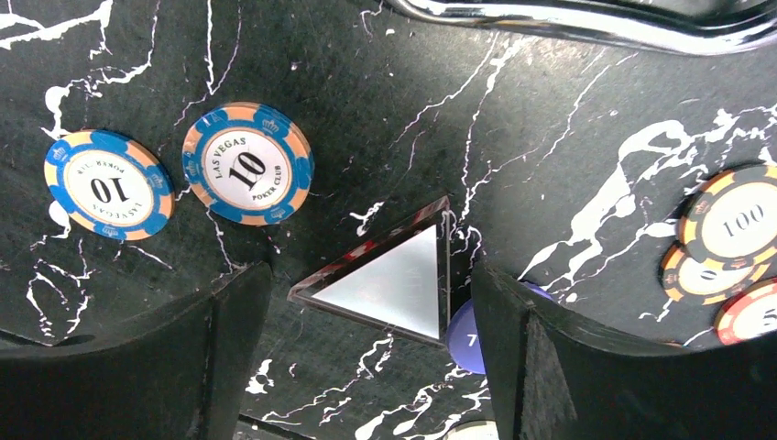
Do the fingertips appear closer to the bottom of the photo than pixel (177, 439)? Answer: No.
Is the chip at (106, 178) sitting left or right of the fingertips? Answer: Left.
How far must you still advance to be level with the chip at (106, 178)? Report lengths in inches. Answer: 0.5 inches.
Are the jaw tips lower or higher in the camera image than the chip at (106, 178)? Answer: Lower.
